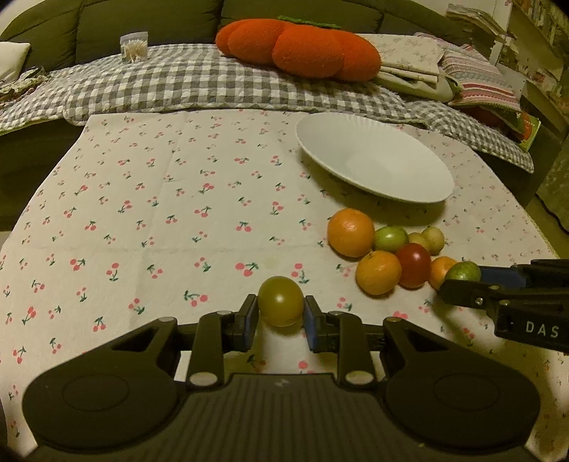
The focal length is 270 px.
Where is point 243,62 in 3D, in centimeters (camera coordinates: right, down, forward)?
(-7.3, -34.4, 43.3)

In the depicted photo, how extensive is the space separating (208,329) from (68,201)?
0.855ft

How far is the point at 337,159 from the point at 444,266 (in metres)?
0.187

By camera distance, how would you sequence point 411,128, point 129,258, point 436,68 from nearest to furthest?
1. point 129,258
2. point 411,128
3. point 436,68

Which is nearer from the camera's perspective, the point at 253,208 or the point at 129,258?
the point at 129,258

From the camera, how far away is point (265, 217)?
24.7 cm

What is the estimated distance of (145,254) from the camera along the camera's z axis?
19.8cm

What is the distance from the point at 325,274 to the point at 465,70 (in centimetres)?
81.3

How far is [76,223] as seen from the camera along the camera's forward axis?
0.674 feet

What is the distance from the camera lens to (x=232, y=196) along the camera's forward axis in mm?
261

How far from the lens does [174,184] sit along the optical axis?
0.263m

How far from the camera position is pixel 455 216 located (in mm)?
298

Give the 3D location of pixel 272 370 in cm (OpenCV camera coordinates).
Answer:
(-0.6, 8.4, 15.3)

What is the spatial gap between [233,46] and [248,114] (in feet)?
0.544

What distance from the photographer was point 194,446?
3.7cm

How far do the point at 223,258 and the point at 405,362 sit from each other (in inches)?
6.59

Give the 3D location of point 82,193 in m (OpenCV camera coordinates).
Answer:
(-0.222, -0.050, 0.233)

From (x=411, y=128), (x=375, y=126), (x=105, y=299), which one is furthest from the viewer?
(x=411, y=128)

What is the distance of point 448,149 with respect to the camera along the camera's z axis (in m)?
0.448

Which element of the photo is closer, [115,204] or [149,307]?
[149,307]

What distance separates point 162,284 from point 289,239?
0.113 meters

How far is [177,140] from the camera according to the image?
12.80 inches

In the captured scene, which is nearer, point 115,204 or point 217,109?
point 115,204
